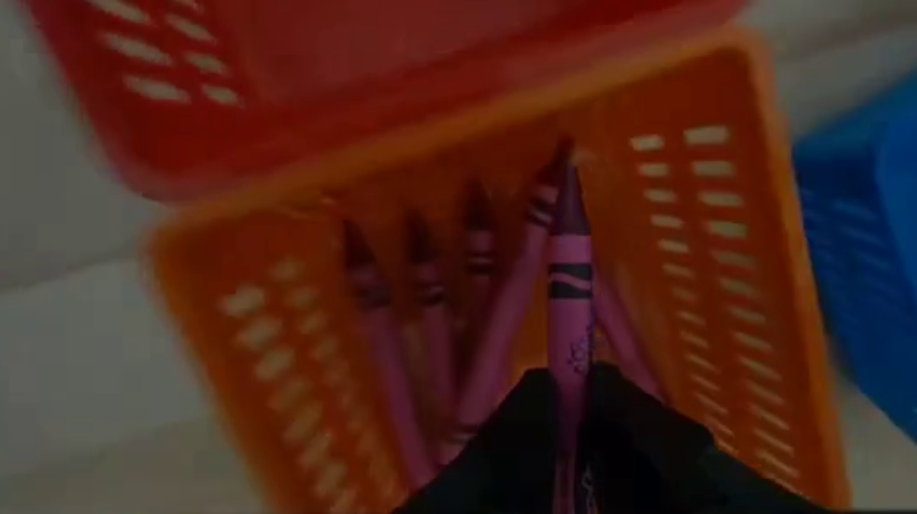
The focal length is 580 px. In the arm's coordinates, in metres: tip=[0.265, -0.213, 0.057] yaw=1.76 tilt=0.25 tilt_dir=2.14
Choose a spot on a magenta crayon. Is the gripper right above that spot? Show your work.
Magenta crayon: at (566, 305)
Spot straight below the gripper: (524, 323)
Error right in the image ~ -0.004 m
Error up in the image ~ 0.019 m
Image right, in the arm's axes = (cos(yaw), sin(yaw)) = (cos(1.76), sin(1.76)) = (-0.188, 0.982)
Image up, in the arm's axes = (-sin(yaw), cos(yaw)) = (-0.982, -0.188)
Move = error right * image right + error up * image up = -0.004 * (-0.188, 0.982) + 0.019 * (-0.982, -0.188) = (-0.018, -0.007) m
Target = tip + move = (0.265, -0.213) + (-0.018, -0.007) = (0.247, -0.220) m
Length of the move = sqrt((-0.018)**2 + (-0.007)**2) = 0.019 m
Lined up (within 0.02 m)? 0.019 < 0.02, so yes
